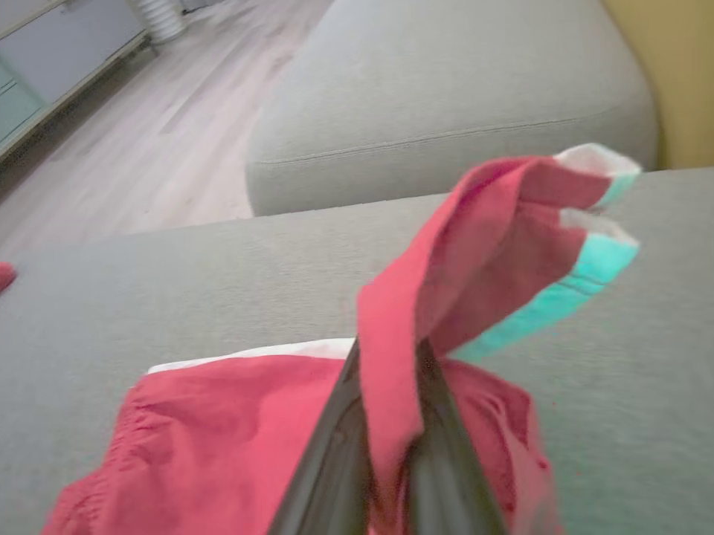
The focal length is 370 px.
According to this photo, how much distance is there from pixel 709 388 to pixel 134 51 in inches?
145.57

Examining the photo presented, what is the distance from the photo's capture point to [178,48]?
8.979 feet

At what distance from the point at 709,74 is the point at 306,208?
1.603 ft

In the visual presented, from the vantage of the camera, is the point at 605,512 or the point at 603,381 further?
the point at 603,381

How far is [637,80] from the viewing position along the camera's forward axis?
16.44 inches

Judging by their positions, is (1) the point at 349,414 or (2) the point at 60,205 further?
(2) the point at 60,205

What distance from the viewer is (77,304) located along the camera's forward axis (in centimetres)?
37.1

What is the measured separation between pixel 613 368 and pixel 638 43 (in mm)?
538

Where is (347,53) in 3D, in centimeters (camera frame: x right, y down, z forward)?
(-1.4, -35.2, 62.9)

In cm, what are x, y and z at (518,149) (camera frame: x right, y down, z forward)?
(19.1, -14.0, 43.2)

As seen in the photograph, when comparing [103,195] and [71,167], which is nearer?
[103,195]

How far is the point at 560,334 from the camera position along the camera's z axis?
0.201m

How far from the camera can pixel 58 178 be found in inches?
69.89

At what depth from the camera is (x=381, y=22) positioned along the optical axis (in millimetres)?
676

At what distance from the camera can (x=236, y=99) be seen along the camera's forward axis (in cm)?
172.3

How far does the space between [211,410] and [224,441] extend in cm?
1.8

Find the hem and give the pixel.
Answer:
(505, 238)

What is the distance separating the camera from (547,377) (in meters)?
0.187
